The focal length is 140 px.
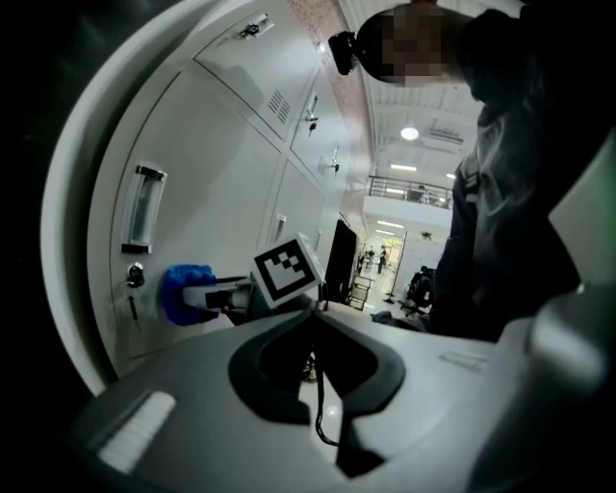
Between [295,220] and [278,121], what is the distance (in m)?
0.269

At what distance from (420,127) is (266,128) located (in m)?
4.922

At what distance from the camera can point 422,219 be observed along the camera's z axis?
346.1 cm

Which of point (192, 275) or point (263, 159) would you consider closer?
point (192, 275)

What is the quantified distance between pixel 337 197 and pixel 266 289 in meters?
0.733

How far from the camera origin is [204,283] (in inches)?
6.92

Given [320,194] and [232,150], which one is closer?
[232,150]

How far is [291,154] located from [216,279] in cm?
34.3

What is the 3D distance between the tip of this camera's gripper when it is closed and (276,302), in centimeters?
5.4

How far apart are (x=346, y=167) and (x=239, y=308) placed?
91.4 centimetres

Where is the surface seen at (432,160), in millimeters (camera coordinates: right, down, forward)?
(3750, -2616, 3275)

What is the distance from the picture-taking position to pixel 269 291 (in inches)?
5.71

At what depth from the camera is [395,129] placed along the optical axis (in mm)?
3106

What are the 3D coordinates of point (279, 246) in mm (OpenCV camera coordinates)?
(-33, 1, 155)

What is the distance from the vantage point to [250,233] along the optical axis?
295 mm

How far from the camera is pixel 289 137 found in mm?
321

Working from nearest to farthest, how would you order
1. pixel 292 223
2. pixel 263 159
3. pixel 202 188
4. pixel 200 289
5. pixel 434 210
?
1. pixel 200 289
2. pixel 202 188
3. pixel 263 159
4. pixel 292 223
5. pixel 434 210

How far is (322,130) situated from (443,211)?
4.741 meters

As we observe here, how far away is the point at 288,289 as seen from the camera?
14.8cm

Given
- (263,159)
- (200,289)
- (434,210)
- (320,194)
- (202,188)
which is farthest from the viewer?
(434,210)

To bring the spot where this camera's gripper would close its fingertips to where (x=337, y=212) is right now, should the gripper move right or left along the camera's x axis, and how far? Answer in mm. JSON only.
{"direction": "right", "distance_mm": 152}

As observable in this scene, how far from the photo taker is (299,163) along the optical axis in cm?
39.2

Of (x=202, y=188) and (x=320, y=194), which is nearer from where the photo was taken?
(x=202, y=188)

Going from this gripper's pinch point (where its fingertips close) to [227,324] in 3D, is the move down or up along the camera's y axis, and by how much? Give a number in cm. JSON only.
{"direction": "down", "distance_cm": 12.4}

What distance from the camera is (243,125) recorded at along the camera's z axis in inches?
8.20

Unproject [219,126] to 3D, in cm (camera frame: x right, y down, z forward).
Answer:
(-14.5, -19.3, 17.4)

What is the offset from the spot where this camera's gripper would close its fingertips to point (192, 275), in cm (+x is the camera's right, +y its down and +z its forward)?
(-16.6, -1.3, 5.2)
